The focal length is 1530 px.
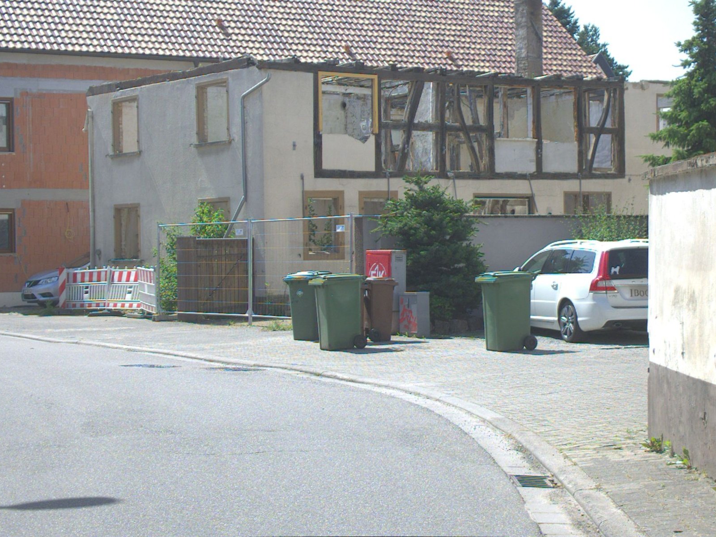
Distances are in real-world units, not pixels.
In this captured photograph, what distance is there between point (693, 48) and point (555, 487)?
1950 centimetres

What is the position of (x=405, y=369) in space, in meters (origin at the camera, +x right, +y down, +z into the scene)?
(0.59, 1.25, 19.08)

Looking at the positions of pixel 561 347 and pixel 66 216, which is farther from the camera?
pixel 66 216

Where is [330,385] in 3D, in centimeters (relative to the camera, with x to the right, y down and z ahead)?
(-30, 129, 1704)

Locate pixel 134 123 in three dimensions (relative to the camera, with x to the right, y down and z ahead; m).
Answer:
(-5.46, -3.51, 37.38)

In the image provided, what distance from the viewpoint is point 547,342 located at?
20921 mm

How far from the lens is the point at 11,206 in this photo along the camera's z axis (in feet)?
136

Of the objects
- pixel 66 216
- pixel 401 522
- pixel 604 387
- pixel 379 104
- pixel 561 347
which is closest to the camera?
pixel 401 522

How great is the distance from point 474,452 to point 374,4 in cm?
3915

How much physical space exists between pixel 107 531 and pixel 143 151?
1144 inches

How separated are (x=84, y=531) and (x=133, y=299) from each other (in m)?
27.4

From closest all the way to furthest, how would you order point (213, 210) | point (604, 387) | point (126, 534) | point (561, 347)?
point (126, 534), point (604, 387), point (561, 347), point (213, 210)

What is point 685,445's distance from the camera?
10.2 metres

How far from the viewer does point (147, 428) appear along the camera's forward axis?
12.5 metres

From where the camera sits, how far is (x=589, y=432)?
12.2m

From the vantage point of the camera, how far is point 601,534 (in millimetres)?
8319

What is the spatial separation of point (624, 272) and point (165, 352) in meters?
6.89

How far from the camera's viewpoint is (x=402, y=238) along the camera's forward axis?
85.5 ft

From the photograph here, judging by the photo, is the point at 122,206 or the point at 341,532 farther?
the point at 122,206

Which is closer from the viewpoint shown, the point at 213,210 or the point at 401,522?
the point at 401,522

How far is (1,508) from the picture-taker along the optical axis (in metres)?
8.80

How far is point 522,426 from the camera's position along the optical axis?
12909 millimetres

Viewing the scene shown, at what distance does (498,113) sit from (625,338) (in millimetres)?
12748
